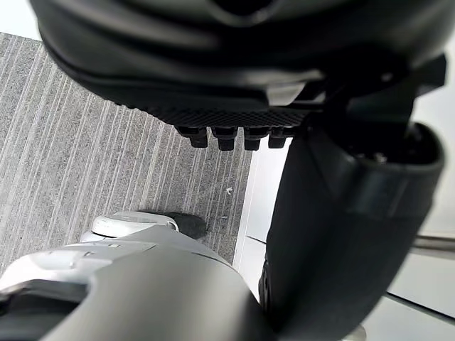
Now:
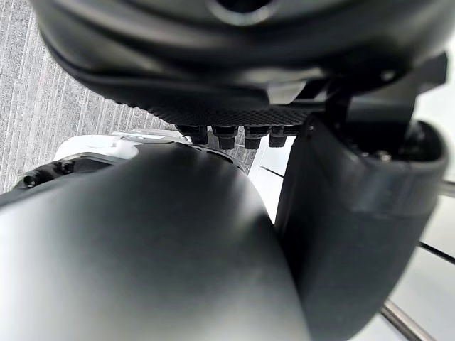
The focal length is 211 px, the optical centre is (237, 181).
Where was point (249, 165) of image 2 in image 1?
[234, 237]
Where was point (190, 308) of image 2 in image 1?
out of view
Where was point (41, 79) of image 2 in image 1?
[14, 183]
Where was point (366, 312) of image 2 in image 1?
on the gripper
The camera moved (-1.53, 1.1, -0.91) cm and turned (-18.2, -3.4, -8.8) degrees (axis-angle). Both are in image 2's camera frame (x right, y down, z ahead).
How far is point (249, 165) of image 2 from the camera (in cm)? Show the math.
Match in image 1: (234, 237)
Lens distortion: small
Without the rotation = (234, 237) rotated by (18.2, 3.4, 8.8) degrees = (243, 169)
Parallax in x = 243 - 249 = -6 px, too small to triangulate
Estimated depth: about 63.3 cm
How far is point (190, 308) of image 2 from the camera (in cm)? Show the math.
Match in image 1: out of view, so can't triangulate
Estimated depth: about 5.0 cm
